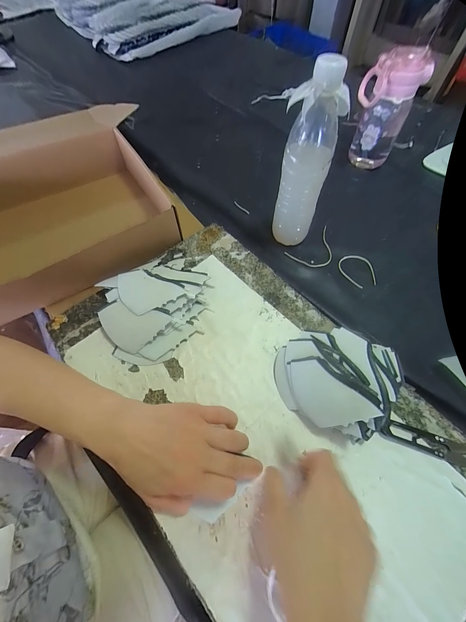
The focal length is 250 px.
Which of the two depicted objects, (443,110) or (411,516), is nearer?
(411,516)

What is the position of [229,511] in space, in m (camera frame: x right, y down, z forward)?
(-0.003, 0.199, 0.249)

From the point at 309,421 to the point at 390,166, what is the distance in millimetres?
589

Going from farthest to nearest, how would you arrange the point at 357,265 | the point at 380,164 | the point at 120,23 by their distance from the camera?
the point at 120,23 → the point at 380,164 → the point at 357,265

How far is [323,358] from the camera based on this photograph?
11.06 inches

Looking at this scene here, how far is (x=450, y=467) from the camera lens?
0.267 metres

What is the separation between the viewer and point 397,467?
0.267m

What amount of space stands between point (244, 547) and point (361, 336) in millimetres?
245

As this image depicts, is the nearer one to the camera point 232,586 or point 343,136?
point 232,586

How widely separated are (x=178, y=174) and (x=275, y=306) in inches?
16.47

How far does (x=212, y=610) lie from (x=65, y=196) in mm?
634

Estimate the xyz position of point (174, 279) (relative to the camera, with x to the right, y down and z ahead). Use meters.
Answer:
(-0.083, -0.044, 0.352)

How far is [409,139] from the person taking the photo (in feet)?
1.979

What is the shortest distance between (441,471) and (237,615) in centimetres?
24.1

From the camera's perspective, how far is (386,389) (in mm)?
262

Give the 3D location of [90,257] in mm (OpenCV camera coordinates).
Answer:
(-195, -74, 344)

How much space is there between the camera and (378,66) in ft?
1.450

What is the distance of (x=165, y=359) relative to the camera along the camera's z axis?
32.1cm

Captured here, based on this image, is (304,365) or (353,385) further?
(304,365)

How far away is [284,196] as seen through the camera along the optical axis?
15.03 inches

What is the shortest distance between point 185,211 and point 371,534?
500 millimetres

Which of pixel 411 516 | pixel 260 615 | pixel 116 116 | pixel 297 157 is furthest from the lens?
pixel 116 116

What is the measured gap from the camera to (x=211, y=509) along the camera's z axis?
0.819 feet
